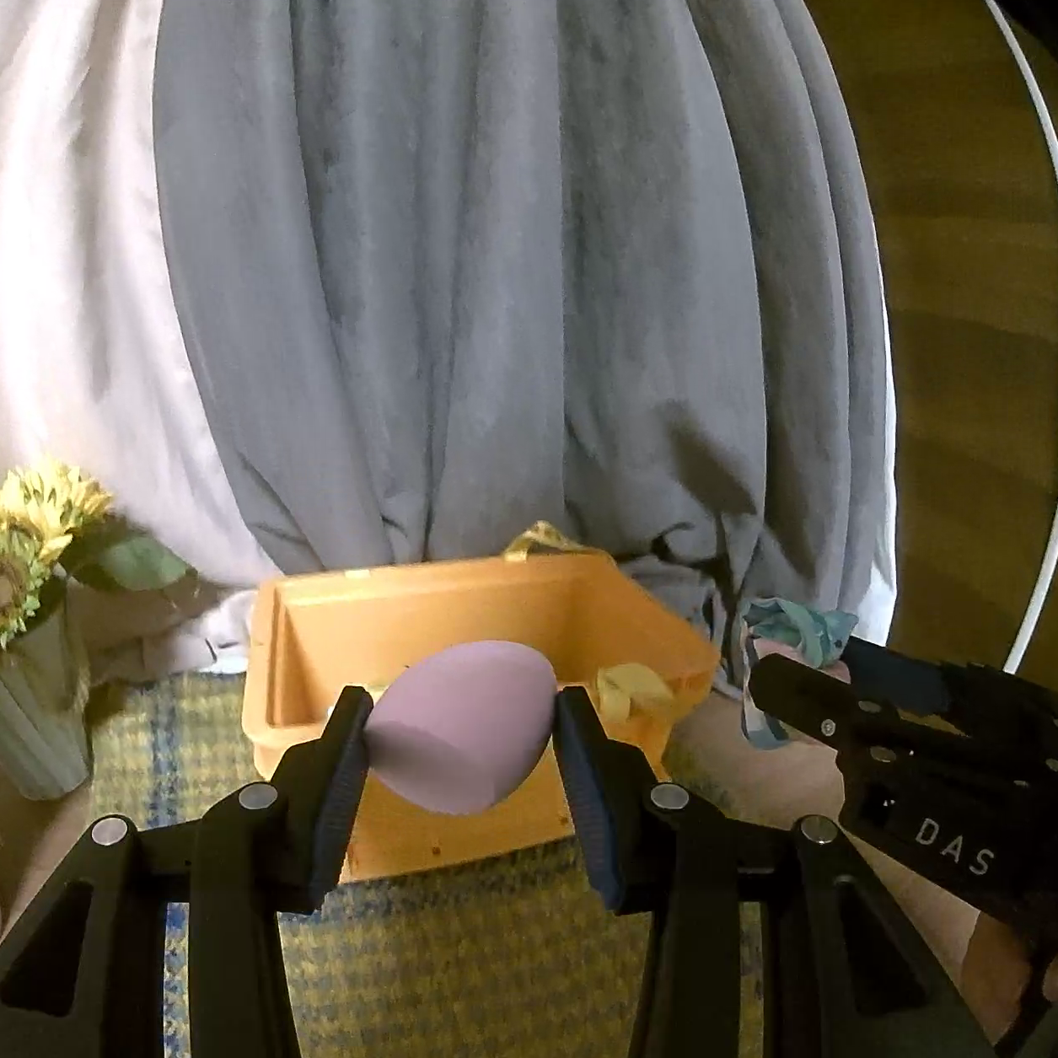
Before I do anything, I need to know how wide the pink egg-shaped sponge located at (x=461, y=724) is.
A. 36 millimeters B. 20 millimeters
A
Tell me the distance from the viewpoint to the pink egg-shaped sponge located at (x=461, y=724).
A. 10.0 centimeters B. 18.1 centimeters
A
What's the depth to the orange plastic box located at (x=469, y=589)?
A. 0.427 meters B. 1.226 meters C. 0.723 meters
A
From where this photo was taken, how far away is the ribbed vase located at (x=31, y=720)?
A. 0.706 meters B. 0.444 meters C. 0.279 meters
C
